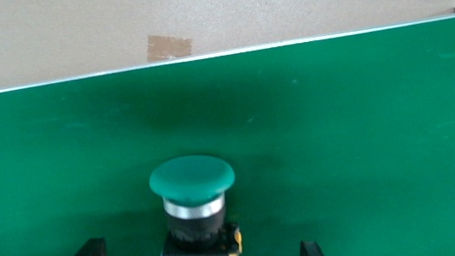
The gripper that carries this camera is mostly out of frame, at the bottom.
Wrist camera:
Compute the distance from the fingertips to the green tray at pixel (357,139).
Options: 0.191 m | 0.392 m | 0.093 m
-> 0.093 m
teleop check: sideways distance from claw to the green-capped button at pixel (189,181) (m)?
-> 0.007 m left
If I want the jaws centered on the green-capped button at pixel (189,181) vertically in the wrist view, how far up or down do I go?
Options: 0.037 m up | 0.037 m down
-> 0.037 m up
